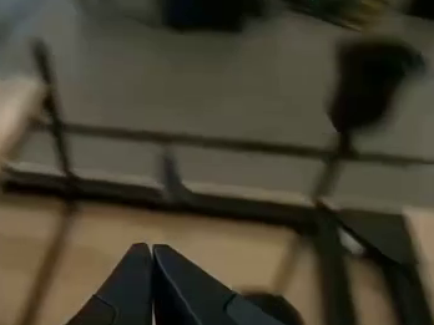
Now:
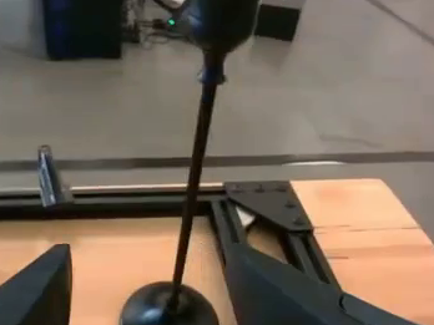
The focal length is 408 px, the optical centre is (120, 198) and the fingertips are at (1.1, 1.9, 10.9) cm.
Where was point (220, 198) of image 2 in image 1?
[330, 219]
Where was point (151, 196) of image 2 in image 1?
[263, 206]
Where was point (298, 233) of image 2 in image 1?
[404, 267]
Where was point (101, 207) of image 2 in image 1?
[214, 209]
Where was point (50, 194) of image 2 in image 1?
[169, 192]
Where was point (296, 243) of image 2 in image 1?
[400, 276]
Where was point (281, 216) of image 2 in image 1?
[388, 246]
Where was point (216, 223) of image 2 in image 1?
[321, 243]
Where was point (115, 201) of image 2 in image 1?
[228, 206]
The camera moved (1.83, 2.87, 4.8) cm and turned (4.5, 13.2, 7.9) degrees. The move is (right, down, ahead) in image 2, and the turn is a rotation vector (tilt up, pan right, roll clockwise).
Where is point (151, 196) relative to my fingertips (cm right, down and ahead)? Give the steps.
Match in image 1: (263, 206)
Lens distortion: small
With the camera's turn undone = (263, 206) rotated by (-4.5, -13.2, -7.9) degrees = (166, 224)
Disparity in y = 224 - 196 = 28 px
Pixels from centre = 224 - 198 = 26 px
Depth = (focal length * move down - pixels from centre * move ahead) / disparity = (408 * 2.87 - 26 * 4.8) / 28 = (1170.96 - 124.8) / 28 = 1046.16 / 28 = 37.4 cm
Right of the camera = (x - centre x) * depth / focal length = (151 - 120) * 37.4 / 408 = 2.8 cm
Down from the camera = (y - centre y) * depth / focal length = (196 - 198) * 37.4 / 408 = -0.2 cm
From the fingertips = (right, down, depth) - fingertips = (2.8, -0.2, 37.4) - (1.1, 1.9, 10.9) = (1.7, -2.1, 26.5) cm
Between the fingers? no
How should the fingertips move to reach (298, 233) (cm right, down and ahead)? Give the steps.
Match in image 1: (404, 267)
Lens distortion: small
With the camera's turn undone = (404, 267) rotated by (-4.5, -13.2, -7.9) degrees = (292, 260)
Disparity in y = 260 - 233 = 27 px
Pixels from centre = 260 - 198 = 62 px
Depth = (focal length * move down - pixels from centre * move ahead) / disparity = (408 * 2.87 - 62 * 4.8) / 27 = (1170.96 - 297.6) / 27 = 873.36 / 27 = 32.3 cm
Right of the camera = (x - centre x) * depth / focal length = (298 - 120) * 32.3 / 408 = 14.1 cm
Down from the camera = (y - centre y) * depth / focal length = (233 - 198) * 32.3 / 408 = 2.8 cm
From the fingertips = (right, down, depth) - fingertips = (14.1, 2.8, 32.3) - (1.1, 1.9, 10.9) = (13.0, 0.9, 21.4) cm
Between the fingers? no
